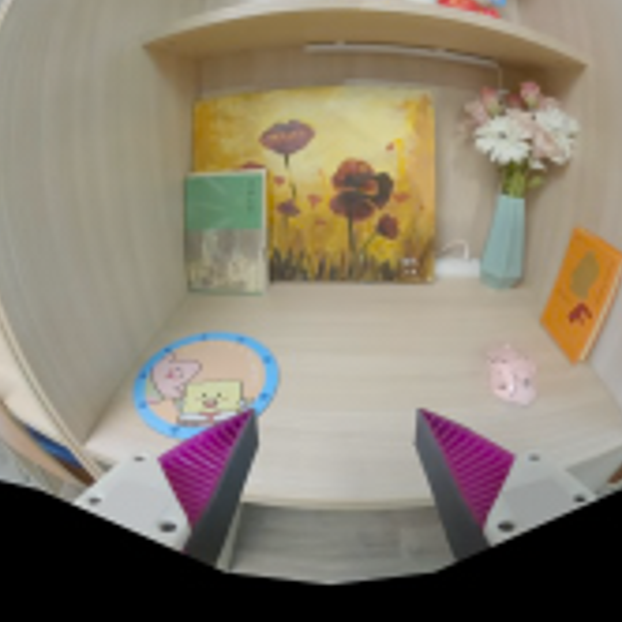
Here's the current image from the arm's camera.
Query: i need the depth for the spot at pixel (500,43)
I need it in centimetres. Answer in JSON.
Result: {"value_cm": 33.3}
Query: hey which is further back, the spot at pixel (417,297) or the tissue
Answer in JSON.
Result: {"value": null}
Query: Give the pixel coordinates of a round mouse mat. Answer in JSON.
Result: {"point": [207, 380]}
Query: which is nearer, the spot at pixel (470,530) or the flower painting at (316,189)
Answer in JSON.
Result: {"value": "spot at pixel (470,530)"}
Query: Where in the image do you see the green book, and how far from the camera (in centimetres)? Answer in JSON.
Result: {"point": [226, 230], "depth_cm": 60.8}
